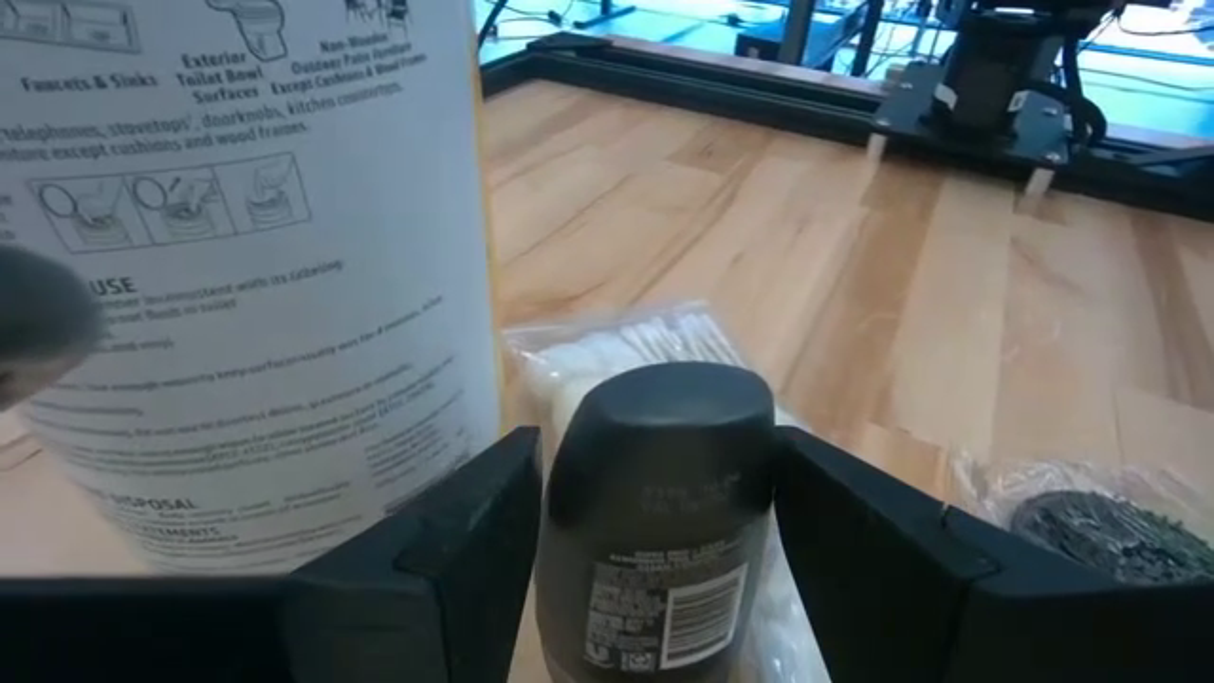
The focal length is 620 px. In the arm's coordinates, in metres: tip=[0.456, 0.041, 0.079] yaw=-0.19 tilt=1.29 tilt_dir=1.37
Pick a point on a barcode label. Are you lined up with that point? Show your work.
Barcode label: pixel (706, 604)
Going straight down, the gripper lands at: (668, 454)
Gap right in the picture ≈ 0.005 m
Gap up in the picture ≈ -0.022 m
Picture right, in the arm's axes = (cos(yaw), sin(yaw)) = (cos(-0.19), sin(-0.19)) = (0.982, -0.189)
Picture up, in the arm's axes = (-sin(yaw), cos(yaw)) = (0.189, 0.982)
Move = gap right * picture right + gap up * picture up = 0.005 * (0.982, -0.189) + (-0.022) * (0.189, 0.982) = (0.001, -0.023) m
Goal = tip + move = (0.456, 0.041) + (0.001, -0.023) = (0.457, 0.018) m
Length of the move = sqrt(0.001^2 + (-0.023)^2) = 0.023 m
Lined up (within 0.02 m)? 0.023 >= 0.02, so no
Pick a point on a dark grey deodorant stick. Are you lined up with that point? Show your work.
Dark grey deodorant stick: pixel (659, 482)
Going straight down, the gripper lands at: (668, 454)
Gap right in the picture ≈ -0.004 m
Gap up in the picture ≈ -0.016 m
Picture right, in the arm's axes = (cos(yaw), sin(yaw)) = (cos(-0.19), sin(-0.19)) = (0.982, -0.189)
Picture up, in the arm's axes = (-sin(yaw), cos(yaw)) = (0.189, 0.982)
Move = gap right * picture right + gap up * picture up = -0.004 * (0.982, -0.189) + (-0.016) * (0.189, 0.982) = (-0.007, -0.015) m
Goal = tip + move = (0.456, 0.041) + (-0.007, -0.015) = (0.449, 0.026) m
Length of the move = sqrt((-0.007)^2 + (-0.015)^2) = 0.017 m
Lined up (within 0.02 m)? 0.017 < 0.02, so yes
